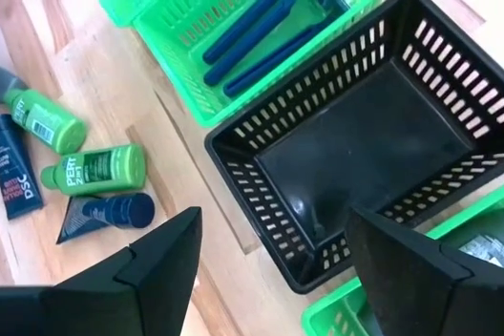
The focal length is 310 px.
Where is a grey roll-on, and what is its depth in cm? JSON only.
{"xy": [499, 238], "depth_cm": 16.9}
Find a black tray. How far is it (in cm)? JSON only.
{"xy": [366, 163], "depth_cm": 21.9}
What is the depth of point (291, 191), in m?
0.232
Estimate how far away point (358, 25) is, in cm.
18.2
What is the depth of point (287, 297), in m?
0.225
